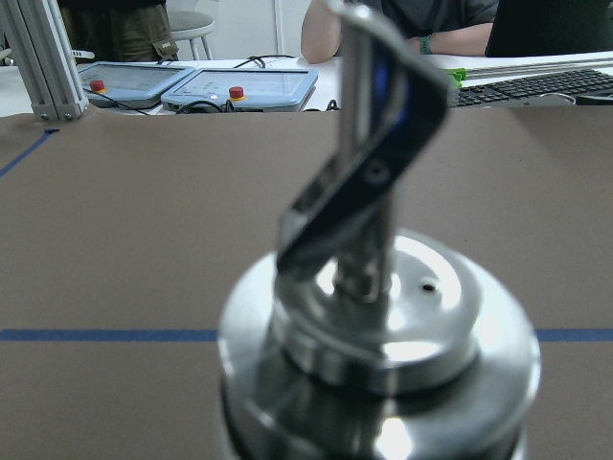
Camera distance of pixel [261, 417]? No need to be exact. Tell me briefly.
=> About 11 cm from the camera.
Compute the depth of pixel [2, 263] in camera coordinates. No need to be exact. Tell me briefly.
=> Somewhere near 36 cm.
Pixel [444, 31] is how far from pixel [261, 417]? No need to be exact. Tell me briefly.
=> Roughly 134 cm.
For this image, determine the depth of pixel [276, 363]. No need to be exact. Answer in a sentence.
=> It's roughly 12 cm from the lens.
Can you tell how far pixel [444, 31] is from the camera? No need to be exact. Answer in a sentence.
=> It's roughly 124 cm from the lens.
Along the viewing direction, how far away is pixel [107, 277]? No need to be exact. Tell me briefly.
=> Close to 34 cm.
